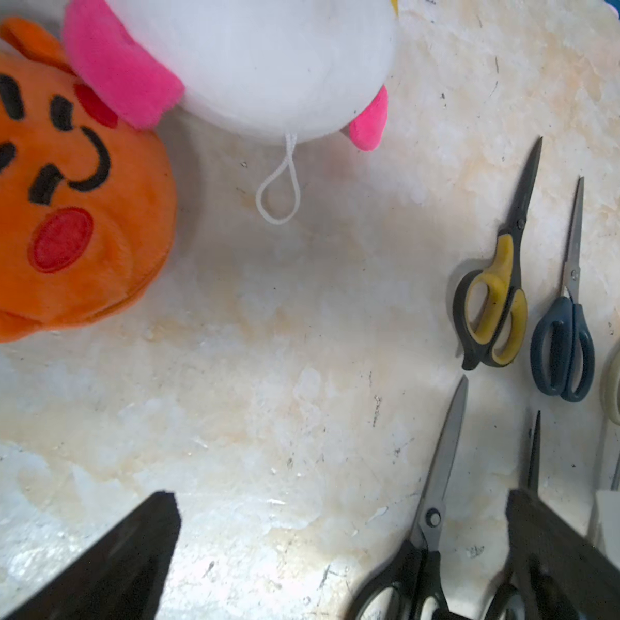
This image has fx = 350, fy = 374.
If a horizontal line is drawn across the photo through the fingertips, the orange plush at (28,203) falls above it.
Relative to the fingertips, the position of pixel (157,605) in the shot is lower.
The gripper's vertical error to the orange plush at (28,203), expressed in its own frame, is 7.0 cm up.
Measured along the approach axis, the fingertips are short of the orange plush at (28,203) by 3.7 cm.
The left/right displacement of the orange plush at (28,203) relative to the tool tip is 8.9 cm to the left.
